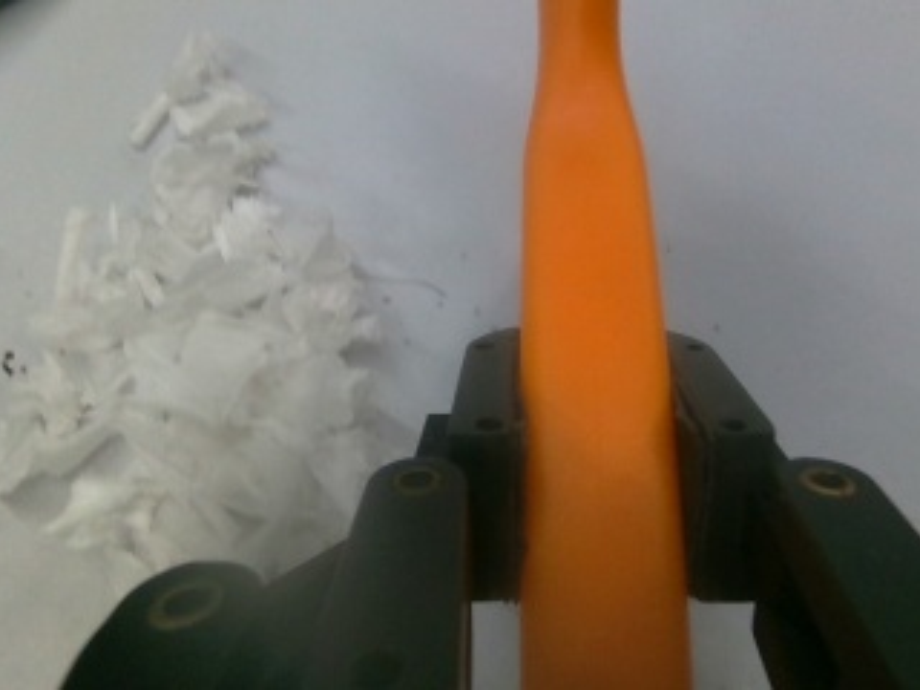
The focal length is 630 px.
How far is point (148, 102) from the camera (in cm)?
20.4
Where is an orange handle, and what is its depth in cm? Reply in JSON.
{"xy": [602, 576], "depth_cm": 7.7}
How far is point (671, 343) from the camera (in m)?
0.107
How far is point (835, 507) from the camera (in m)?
0.064
